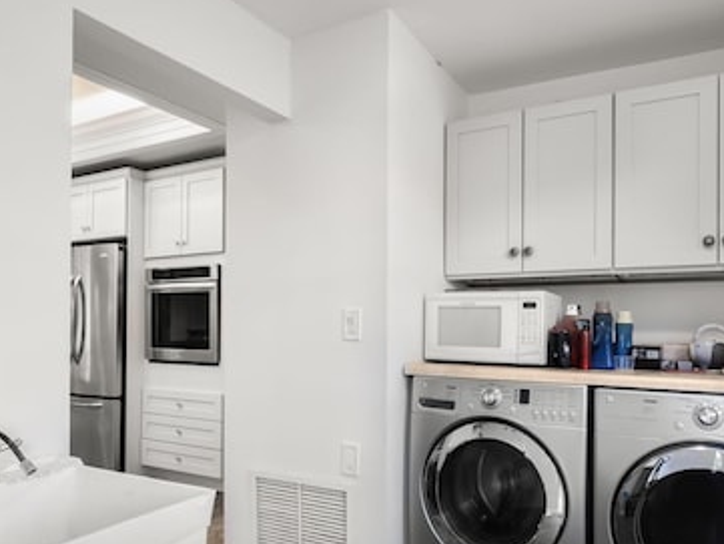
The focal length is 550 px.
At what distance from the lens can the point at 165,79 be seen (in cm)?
219

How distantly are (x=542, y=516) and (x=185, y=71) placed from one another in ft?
6.45

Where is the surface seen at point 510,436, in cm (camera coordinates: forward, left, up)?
(184, -53, -58)

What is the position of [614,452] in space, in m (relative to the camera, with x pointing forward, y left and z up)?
(1.67, -0.83, -0.59)

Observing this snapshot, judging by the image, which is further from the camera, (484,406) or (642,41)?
(642,41)

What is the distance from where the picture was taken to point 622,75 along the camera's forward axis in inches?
100

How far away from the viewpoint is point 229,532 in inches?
94.6

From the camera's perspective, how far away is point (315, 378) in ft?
7.26

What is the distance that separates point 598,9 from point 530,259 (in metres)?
0.99

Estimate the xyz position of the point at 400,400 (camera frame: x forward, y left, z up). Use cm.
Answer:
(211, -16, -51)

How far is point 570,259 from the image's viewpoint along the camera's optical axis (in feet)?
7.42

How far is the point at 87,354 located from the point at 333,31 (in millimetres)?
2765

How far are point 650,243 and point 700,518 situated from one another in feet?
3.42

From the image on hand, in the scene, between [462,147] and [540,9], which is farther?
[462,147]

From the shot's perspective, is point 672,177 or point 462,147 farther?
point 462,147

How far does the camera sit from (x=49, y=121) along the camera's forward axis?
1542mm

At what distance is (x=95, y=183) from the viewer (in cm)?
402

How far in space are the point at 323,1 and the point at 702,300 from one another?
78.5 inches

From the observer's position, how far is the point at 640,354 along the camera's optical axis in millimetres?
2137

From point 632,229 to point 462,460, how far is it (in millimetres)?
1151

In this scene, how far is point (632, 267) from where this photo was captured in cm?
214
